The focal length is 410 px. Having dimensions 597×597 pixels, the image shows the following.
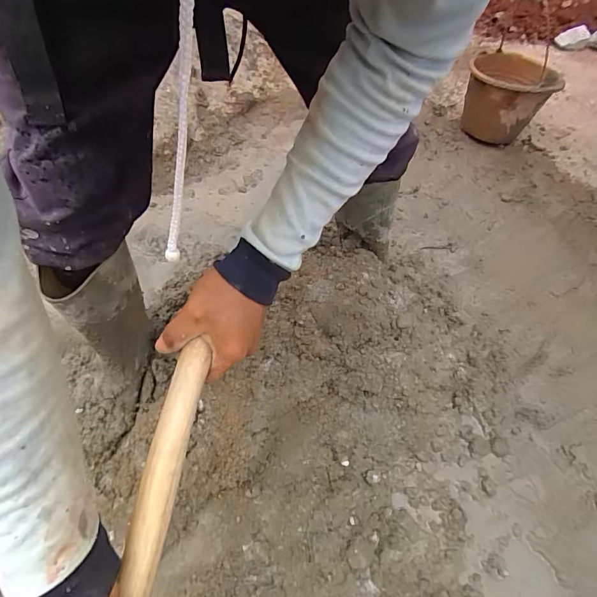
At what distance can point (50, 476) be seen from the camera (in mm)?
263

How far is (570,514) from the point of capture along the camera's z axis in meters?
0.724

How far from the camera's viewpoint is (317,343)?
2.418ft

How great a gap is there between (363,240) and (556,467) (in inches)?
22.20

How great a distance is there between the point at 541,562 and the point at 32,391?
814 millimetres

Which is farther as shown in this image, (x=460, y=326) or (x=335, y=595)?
(x=460, y=326)

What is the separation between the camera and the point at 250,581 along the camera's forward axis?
0.636 m

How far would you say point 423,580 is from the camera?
2.058ft

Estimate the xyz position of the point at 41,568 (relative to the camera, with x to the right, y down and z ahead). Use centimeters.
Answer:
(-16.2, 17.0, 25.6)

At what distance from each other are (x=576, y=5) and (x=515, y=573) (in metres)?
2.031

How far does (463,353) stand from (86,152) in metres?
0.760

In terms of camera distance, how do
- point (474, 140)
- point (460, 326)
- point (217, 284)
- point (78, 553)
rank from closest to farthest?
point (78, 553) → point (217, 284) → point (460, 326) → point (474, 140)

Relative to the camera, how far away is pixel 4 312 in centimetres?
23.6

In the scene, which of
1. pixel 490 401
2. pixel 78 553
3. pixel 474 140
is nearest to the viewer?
pixel 78 553

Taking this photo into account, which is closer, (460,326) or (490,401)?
(490,401)

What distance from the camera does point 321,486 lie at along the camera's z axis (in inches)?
26.48

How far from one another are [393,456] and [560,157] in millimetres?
1134

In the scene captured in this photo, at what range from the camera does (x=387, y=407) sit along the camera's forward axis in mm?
696

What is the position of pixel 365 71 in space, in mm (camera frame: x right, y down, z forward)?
(57, -192, 343)

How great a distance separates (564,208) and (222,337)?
1.153m

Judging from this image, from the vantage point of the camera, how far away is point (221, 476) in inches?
27.68

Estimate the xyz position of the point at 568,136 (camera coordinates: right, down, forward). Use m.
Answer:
(0.890, -0.533, 1.338)
